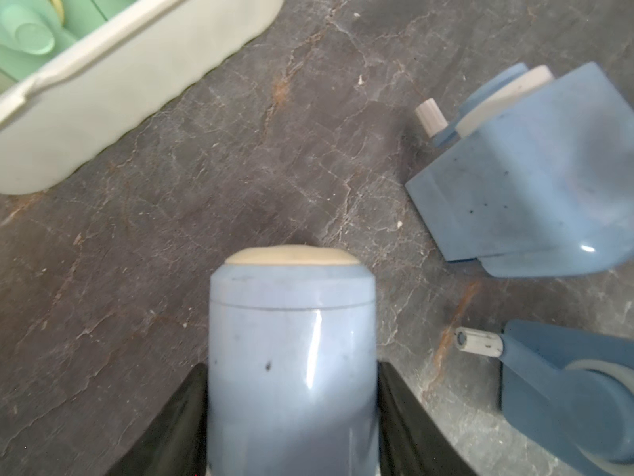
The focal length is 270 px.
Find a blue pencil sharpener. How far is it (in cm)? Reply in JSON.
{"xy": [292, 330], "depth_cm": 6.8}
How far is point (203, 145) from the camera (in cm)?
16.8
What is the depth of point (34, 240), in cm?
15.5
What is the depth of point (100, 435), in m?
0.141
